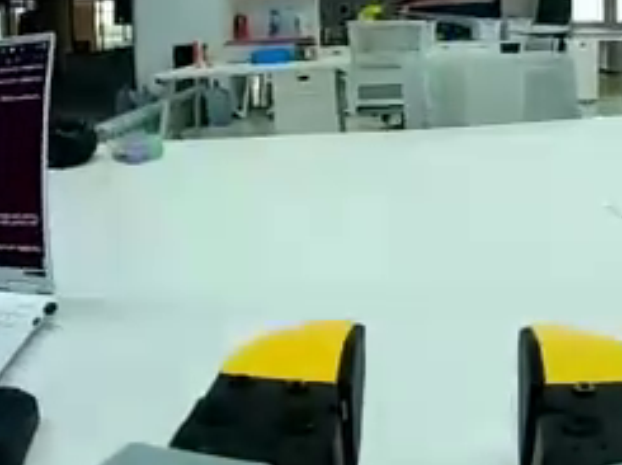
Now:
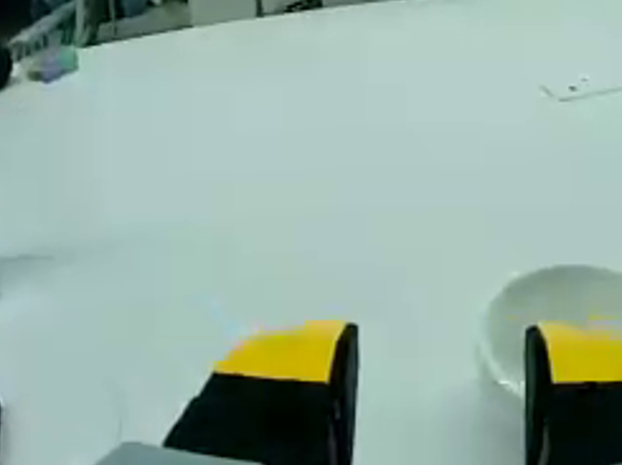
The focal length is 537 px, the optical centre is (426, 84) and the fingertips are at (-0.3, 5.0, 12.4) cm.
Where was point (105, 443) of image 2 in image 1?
[116, 446]
